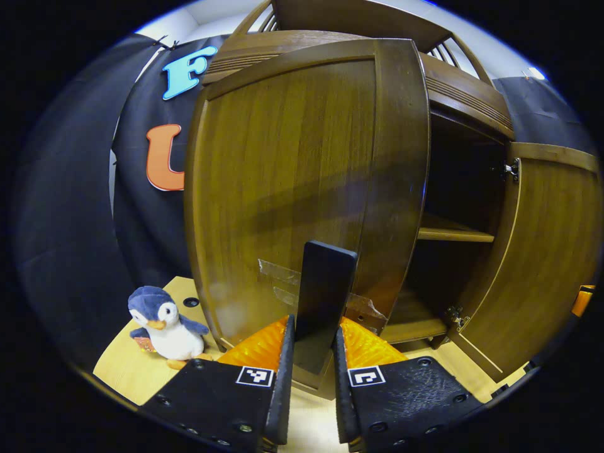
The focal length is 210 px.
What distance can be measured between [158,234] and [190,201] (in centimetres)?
55.6

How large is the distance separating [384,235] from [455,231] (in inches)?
9.62

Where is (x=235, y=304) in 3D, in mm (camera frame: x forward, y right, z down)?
(254, -95, 123)

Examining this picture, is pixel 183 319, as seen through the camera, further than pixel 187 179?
Yes

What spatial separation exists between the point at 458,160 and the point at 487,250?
0.245 metres

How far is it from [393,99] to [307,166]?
86mm

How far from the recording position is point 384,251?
0.123m

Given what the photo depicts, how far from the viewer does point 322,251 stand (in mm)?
104

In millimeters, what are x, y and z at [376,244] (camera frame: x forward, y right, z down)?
(126, 49, 13)

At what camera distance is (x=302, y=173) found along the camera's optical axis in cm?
15.1

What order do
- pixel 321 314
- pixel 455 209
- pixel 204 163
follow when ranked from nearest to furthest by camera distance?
1. pixel 321 314
2. pixel 204 163
3. pixel 455 209

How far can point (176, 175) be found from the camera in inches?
22.64

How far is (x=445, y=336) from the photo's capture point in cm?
33.1

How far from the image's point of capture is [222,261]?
9.41 inches

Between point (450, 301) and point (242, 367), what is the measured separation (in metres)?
0.501

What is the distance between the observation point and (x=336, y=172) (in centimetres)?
13.4

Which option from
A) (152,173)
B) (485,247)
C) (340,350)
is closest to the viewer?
(340,350)

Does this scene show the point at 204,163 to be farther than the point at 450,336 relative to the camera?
No

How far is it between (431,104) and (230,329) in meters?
0.516

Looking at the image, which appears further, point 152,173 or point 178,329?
point 152,173

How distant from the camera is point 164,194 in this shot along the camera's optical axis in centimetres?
58.2

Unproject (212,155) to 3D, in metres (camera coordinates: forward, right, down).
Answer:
(0.206, -0.106, -0.094)

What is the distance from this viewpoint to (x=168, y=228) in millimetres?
622
